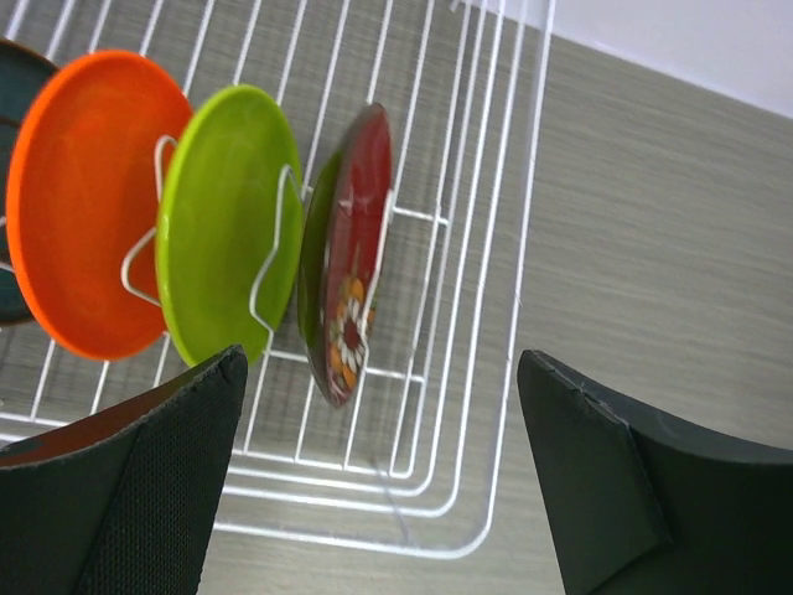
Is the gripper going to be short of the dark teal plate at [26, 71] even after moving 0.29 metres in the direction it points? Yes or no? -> no
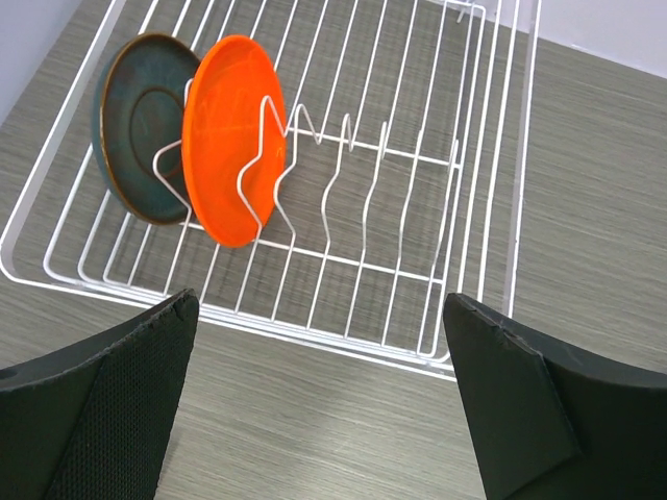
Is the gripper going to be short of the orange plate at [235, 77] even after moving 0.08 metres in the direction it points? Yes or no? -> yes
